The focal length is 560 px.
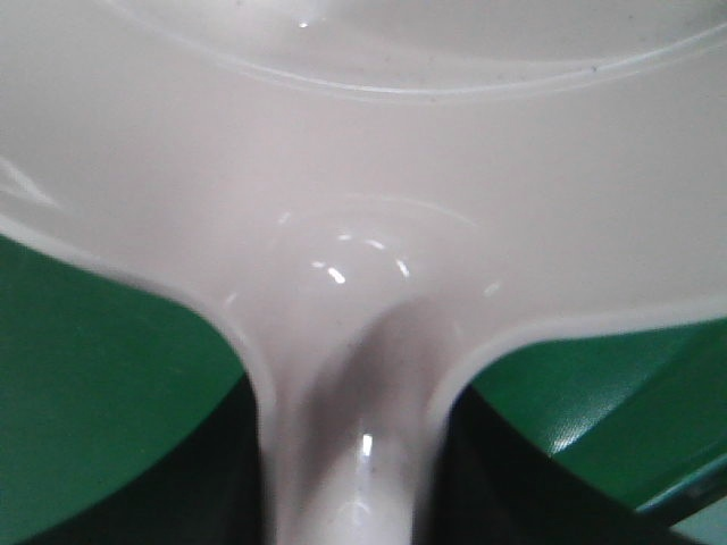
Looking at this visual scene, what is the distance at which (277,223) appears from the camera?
0.117 m

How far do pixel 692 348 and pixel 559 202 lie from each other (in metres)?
0.085

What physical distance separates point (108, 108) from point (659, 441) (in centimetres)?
18.4

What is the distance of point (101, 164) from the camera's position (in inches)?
4.40

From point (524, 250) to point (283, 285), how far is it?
0.049 metres

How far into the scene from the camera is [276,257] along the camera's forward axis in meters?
0.116

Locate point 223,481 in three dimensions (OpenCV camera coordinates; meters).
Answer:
(-0.017, 0.033, 0.079)

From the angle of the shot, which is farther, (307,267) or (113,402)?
(113,402)

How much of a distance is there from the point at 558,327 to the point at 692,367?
0.058 metres

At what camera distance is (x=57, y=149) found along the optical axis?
111 millimetres

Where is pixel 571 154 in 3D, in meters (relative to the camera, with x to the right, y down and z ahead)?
(0.046, -0.019, 0.115)

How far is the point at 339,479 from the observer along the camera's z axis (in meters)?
0.106

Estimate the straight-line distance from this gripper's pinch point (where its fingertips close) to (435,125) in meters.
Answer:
0.059

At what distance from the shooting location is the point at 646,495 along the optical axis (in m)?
0.194

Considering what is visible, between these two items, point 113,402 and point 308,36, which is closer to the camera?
point 308,36

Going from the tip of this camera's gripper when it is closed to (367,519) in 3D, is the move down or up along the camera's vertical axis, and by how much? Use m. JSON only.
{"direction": "down", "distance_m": 0.018}

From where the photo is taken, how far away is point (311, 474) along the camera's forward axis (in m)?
0.073

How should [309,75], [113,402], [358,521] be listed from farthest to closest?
1. [113,402]
2. [309,75]
3. [358,521]

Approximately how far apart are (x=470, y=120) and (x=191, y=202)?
61mm

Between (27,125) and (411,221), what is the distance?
0.078 metres

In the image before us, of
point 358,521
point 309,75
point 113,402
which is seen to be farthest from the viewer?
point 113,402

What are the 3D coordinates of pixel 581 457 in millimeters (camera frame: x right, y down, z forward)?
(79, 71, 190)

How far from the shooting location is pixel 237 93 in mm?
124

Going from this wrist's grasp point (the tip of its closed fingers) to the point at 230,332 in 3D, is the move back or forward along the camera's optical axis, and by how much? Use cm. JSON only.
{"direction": "forward", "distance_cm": 2.9}

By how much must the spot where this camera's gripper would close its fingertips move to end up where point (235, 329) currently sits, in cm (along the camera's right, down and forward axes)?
(-2.8, -1.0, 1.9)

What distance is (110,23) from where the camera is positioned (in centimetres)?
11.5

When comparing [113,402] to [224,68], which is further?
[113,402]
